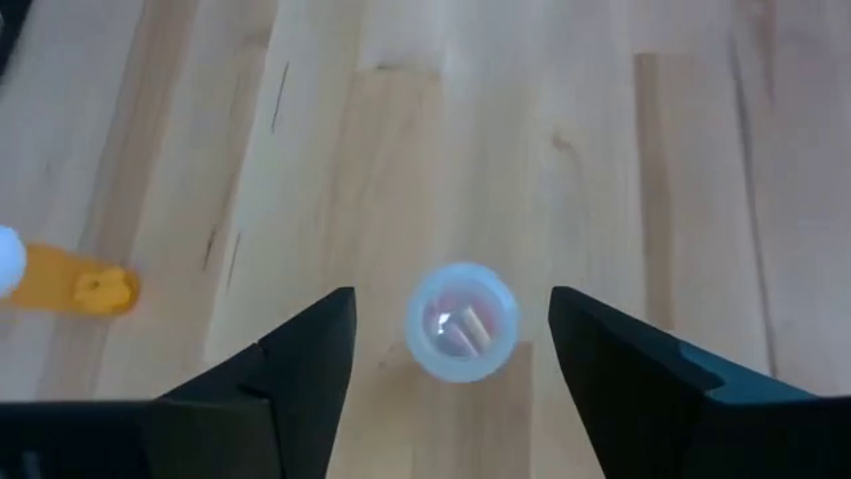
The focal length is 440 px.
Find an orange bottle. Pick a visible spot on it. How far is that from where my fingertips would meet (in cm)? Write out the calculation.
Where the fingertips would meet: at (464, 312), depth ≈ 10.9 cm
Orange bottle: at (67, 288), depth ≈ 15.7 cm
Ahead = object depth - fingertip depth = 15.7 - 10.9 = 4.8 cm
Right of the fingertips ≈ -14.0 cm
Down from the fingertips ≈ 0.0 cm
Straight-line distance = √(ahead² + right² + down²) = √(4.8² + (-14.0)² + 0.0²) = 14.8 cm
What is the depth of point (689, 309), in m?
0.168
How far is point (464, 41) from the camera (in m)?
0.210
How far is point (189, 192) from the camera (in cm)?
19.9
